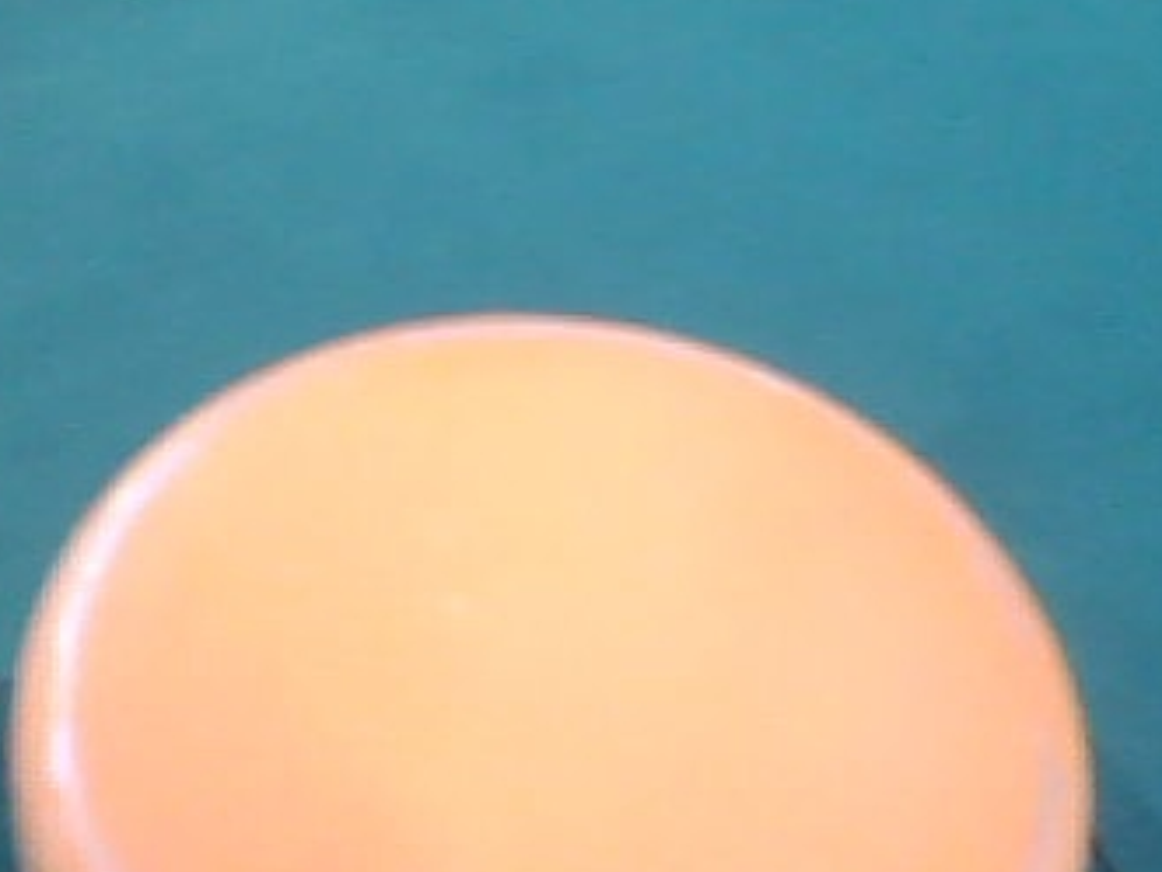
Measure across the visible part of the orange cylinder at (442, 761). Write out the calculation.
Real size ≈ 5.4 cm
Edge pixels: (12, 761), (1090, 761)
Size in the image = 1090 − 12 = 1078 px
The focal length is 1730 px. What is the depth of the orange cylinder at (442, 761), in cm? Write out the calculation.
Depth = focal length × real size ÷ size in the image = 1730 × 5.4 ÷ 1078 = 8.7 cm
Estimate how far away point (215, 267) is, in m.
0.671
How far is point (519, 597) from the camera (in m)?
0.095
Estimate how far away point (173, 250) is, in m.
0.680
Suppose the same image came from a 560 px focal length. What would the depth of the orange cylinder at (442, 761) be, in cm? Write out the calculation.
Depth = focal length × real size ÷ size in the image = 560 × 5.4 ÷ 1078 = 2.8 cm
